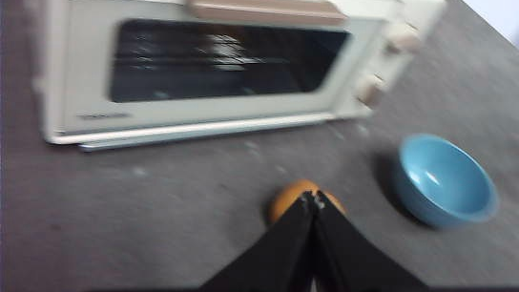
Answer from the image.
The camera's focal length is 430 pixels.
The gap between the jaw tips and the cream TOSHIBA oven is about 22.7 centimeters.
